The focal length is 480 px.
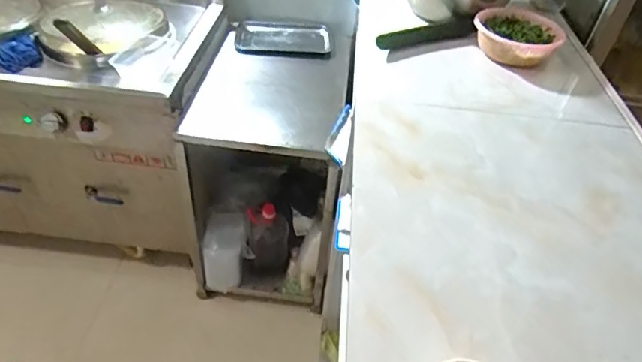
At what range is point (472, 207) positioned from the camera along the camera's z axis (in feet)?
2.212

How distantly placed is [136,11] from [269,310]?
0.963 meters

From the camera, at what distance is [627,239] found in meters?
0.650

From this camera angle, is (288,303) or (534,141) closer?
(534,141)

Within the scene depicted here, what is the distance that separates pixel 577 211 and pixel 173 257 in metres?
1.227

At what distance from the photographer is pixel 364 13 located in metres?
1.134

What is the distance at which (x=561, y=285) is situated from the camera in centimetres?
58.7

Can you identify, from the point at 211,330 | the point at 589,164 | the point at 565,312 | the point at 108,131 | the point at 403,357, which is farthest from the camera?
the point at 211,330

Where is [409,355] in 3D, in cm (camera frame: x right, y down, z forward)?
(9.4, 18.5, 51.2)

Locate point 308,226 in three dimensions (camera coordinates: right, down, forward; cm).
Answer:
(-3.9, 14.3, 152.8)

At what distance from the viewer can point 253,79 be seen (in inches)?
50.88

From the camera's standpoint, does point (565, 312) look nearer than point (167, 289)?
Yes

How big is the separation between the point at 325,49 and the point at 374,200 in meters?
0.908

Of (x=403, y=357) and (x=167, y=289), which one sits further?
(x=167, y=289)

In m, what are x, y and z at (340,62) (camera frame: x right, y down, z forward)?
(0.057, -0.340, 1.392)

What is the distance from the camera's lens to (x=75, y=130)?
122.7cm

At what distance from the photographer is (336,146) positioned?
1.129m

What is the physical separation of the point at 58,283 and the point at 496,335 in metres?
1.506

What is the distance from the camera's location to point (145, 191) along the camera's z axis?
4.355 ft

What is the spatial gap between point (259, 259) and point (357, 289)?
0.955 metres

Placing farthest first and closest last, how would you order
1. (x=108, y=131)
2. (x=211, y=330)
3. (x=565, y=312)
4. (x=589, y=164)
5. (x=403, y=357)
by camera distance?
1. (x=211, y=330)
2. (x=108, y=131)
3. (x=589, y=164)
4. (x=565, y=312)
5. (x=403, y=357)

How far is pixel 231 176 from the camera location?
1.480 metres

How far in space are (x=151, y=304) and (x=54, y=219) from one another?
0.405 metres
